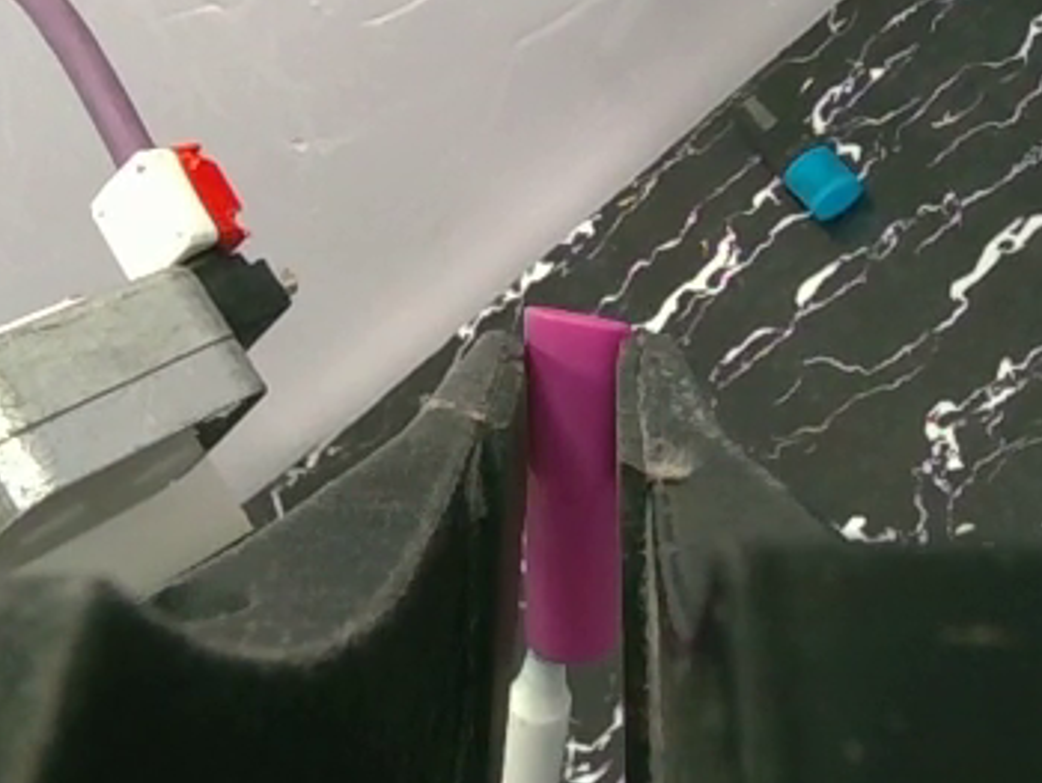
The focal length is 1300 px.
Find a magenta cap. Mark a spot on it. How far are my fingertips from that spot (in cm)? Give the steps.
Where the fingertips would meet: pixel (571, 363), depth ~ 14.9 cm
Magenta cap: pixel (570, 343), depth ~ 13.9 cm
Ahead = object depth - fingertip depth = 13.9 - 14.9 = -1.0 cm
Right of the fingertips ~ 0.0 cm
Down from the fingertips ~ -0.3 cm
Distance = sqrt(ahead**2 + right**2 + down**2) = sqrt((-1.0)**2 + 0.0**2 + (-0.3)**2) = 1.0 cm
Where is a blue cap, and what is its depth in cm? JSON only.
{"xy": [826, 183], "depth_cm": 59.4}
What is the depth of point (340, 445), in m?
0.707
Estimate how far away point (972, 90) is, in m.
0.605
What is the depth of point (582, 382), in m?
0.139
